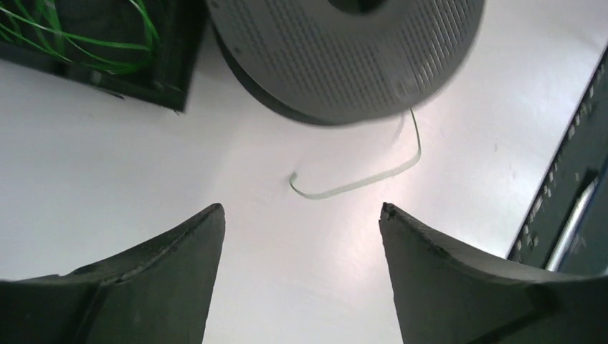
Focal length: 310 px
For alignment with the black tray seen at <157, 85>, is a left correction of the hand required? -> yes
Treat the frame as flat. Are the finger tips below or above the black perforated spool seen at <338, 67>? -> In the frame, the finger tips are below the black perforated spool seen at <338, 67>.
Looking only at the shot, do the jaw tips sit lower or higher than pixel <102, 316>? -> In the shot, the jaw tips appear higher than pixel <102, 316>.
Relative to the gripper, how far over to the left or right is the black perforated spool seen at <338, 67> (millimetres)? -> About 24 millimetres right.
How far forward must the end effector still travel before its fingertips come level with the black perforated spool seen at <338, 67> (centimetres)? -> 10.3 centimetres from the fingertips.
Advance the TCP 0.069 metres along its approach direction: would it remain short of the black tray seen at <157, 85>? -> yes
